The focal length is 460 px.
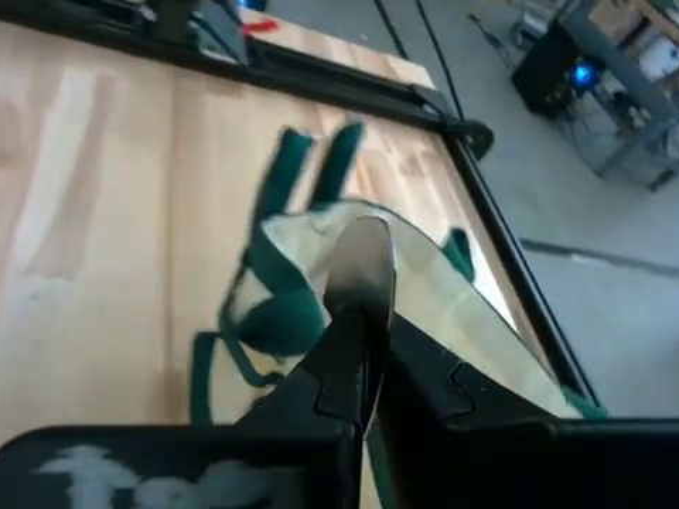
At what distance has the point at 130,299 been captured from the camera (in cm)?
30.6

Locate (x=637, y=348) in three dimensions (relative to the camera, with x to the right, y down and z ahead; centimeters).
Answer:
(133.7, 42.2, 207.3)

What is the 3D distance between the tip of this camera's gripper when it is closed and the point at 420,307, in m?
0.149

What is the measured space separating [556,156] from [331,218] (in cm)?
320.6

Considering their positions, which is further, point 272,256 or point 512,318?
point 512,318

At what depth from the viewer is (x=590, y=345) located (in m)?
1.952

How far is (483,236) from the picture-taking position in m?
0.525

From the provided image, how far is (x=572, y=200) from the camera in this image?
272.7cm

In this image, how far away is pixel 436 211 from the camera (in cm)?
51.8

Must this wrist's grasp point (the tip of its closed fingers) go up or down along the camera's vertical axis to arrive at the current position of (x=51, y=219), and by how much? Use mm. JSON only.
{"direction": "up", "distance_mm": 42}

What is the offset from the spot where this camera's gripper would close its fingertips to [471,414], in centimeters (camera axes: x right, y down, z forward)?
(0.9, 0.3, -4.9)

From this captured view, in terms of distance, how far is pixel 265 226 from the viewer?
200 mm

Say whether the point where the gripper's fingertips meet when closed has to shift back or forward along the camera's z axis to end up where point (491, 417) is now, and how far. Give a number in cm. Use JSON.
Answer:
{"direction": "back", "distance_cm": 5.0}

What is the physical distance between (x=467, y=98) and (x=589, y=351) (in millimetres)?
1792

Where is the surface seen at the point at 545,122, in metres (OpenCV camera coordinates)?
(1.473, -0.948, 3.297)

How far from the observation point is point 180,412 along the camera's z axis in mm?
275

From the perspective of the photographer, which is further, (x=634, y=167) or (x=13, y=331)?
(x=634, y=167)

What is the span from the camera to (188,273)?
33.6 cm

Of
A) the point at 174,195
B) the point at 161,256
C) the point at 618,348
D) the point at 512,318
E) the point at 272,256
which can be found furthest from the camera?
the point at 618,348

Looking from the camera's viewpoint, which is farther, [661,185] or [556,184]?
[661,185]

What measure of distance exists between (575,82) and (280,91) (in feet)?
10.823

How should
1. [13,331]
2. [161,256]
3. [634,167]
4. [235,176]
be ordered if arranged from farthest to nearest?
[634,167] → [235,176] → [161,256] → [13,331]

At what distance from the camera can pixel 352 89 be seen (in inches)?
22.77

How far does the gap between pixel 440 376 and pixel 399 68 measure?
2.331 ft

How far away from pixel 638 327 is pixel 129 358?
2.466 meters

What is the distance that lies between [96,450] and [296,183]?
0.596 feet

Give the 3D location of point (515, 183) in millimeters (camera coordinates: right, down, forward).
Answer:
(975, -397, 2559)
